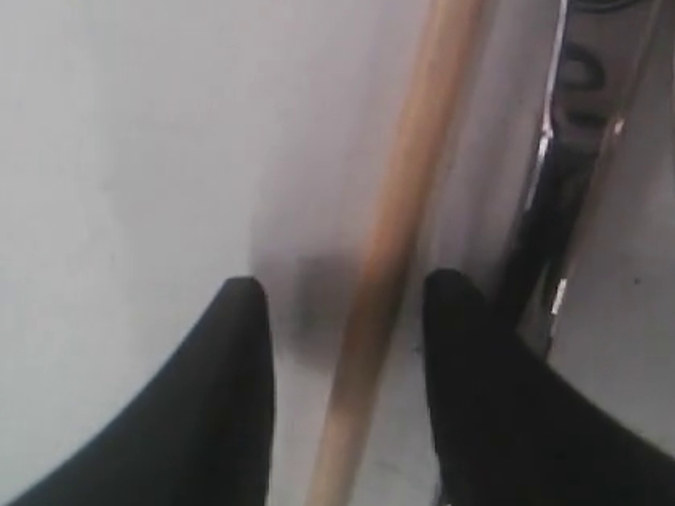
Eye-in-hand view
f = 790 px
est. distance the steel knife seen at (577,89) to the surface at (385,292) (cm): 4.3
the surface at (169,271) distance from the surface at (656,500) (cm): 8.2
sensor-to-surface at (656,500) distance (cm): 6.9
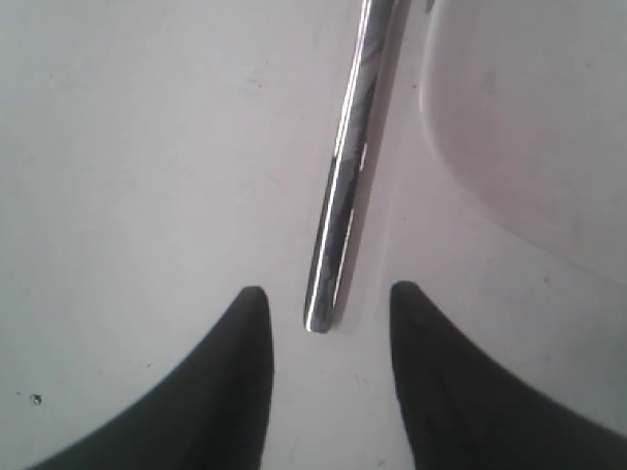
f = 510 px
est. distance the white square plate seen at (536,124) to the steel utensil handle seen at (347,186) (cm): 5.6
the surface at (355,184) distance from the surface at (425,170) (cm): 2.2
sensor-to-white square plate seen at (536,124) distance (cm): 14.1
